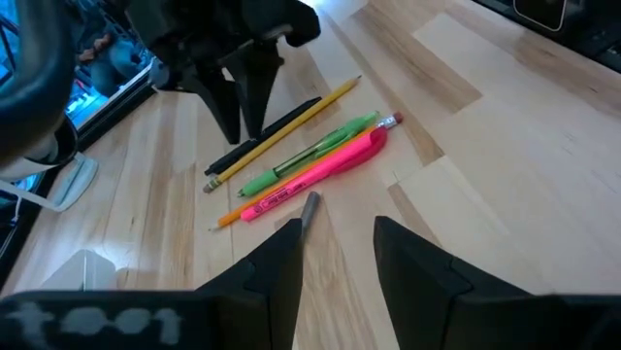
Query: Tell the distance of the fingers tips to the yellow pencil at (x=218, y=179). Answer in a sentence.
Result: It measures 23 cm.
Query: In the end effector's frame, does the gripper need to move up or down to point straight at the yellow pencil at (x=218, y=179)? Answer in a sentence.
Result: Move down.
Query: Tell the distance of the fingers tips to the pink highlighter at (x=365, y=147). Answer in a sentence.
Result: It measures 13 cm.
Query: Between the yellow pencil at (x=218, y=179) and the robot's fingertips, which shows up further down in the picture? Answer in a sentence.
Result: The robot's fingertips are further down in the picture.
